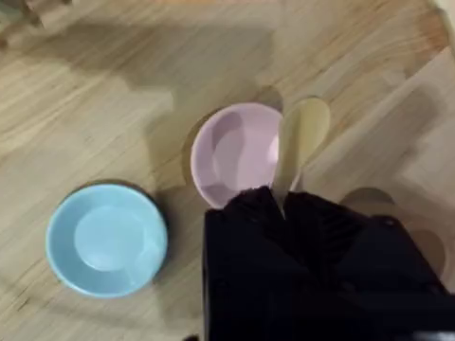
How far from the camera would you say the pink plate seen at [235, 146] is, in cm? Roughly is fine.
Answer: approx. 24 cm
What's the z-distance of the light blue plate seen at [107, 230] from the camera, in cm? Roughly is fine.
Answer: approx. 24 cm
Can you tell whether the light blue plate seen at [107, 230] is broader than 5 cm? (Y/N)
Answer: Y
